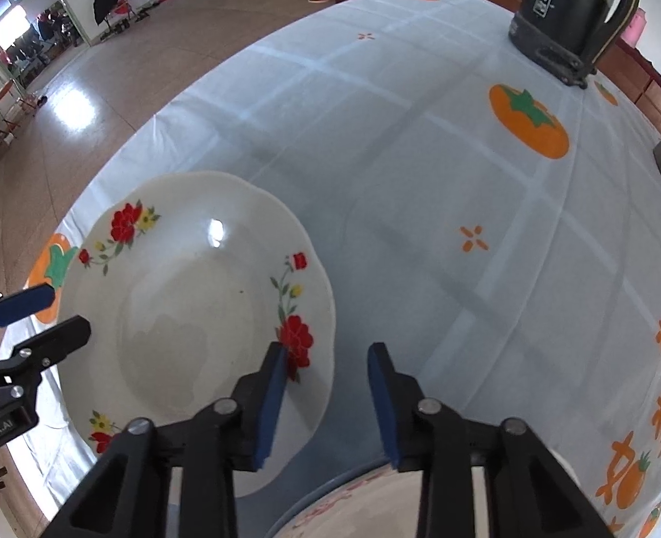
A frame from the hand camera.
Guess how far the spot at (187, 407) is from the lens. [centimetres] 13.4
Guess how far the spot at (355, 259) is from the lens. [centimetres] 16.0
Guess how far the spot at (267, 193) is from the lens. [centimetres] 14.0
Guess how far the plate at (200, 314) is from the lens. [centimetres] 15.1
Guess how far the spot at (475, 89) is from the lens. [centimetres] 20.6
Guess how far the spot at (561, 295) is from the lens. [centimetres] 14.6
